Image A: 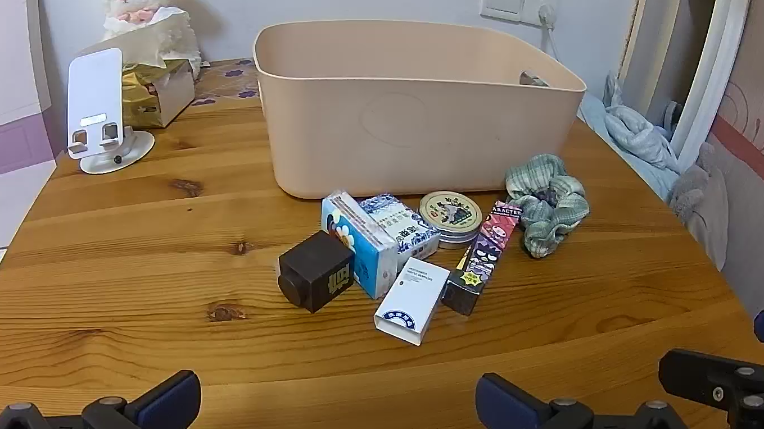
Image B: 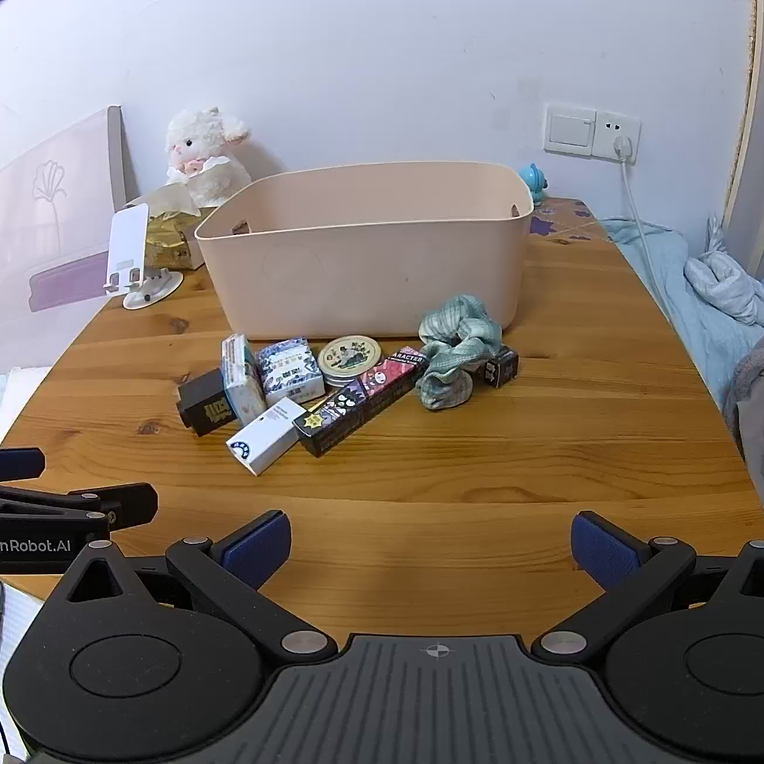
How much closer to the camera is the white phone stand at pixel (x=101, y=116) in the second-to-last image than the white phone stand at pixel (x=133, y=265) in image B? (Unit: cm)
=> 7.2 cm
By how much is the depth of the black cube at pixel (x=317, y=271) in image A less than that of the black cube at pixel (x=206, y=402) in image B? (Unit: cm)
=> 4.1 cm
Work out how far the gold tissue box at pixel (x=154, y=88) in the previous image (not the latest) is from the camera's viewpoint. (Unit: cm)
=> 43.3 cm
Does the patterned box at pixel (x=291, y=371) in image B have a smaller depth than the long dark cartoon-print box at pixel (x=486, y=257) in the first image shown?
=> no
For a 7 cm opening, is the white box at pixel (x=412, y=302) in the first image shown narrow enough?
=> yes
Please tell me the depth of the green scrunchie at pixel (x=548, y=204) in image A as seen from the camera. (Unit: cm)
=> 32.2 cm
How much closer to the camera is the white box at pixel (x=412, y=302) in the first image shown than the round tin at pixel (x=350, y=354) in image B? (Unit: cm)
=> 7.9 cm
